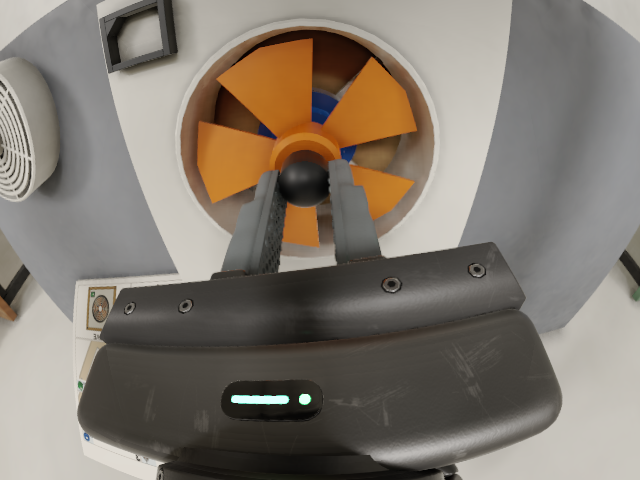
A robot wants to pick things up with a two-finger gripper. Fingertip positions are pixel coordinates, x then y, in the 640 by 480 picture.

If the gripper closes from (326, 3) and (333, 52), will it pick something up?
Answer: Yes

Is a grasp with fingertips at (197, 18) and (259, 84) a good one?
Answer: Yes

